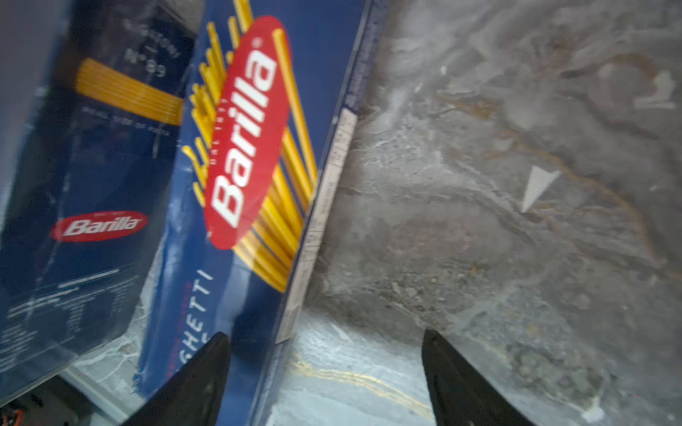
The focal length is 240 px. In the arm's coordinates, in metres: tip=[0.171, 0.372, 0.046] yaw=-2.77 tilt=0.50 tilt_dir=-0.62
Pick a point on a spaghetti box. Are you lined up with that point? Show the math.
Spaghetti box: pixel (282, 59)
Spot straight below the gripper: (339, 306)
Offset right in the image ≈ -0.011 m
Offset up in the image ≈ 0.101 m
Image right, in the arm's axes = (cos(yaw), sin(yaw)) = (cos(-2.77), sin(-2.77)) = (-0.932, -0.363)
Image up, in the arm's axes = (-sin(yaw), cos(yaw)) = (0.363, -0.932)
Move = offset right × image right + offset up × image up = -0.011 × (-0.932, -0.363) + 0.101 × (0.363, -0.932) = (0.047, -0.090) m
New position = tip + move = (0.171, 0.372) + (0.047, -0.090) = (0.218, 0.282) m
Length of the move = √(0.047² + (-0.090)²) = 0.102 m
Lined up (within 0.02 m)? 0.102 ≥ 0.02, so no
